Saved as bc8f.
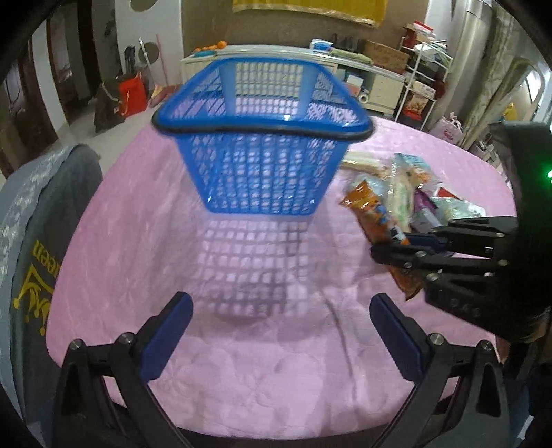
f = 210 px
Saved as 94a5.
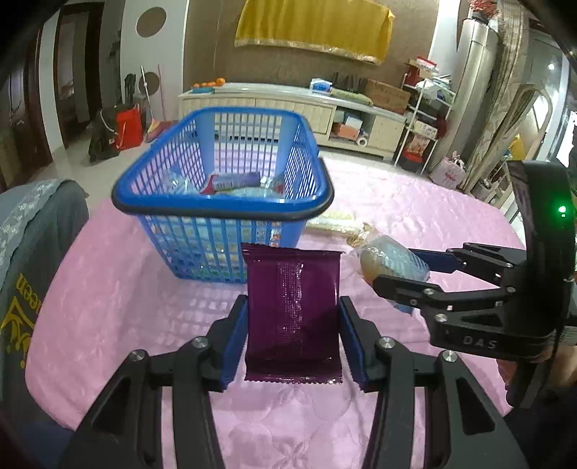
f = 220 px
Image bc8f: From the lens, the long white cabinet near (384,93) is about 46.8 inches away.
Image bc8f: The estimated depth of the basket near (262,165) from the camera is 6.2 inches.
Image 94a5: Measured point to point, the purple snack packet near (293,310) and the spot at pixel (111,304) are 8.6 inches apart.
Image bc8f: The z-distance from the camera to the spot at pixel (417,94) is 43.1 inches.
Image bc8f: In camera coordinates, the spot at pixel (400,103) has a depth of 48.1 inches.
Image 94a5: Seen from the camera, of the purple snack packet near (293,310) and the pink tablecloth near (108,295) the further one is the pink tablecloth.
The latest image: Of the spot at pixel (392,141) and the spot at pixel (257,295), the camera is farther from the spot at pixel (392,141).
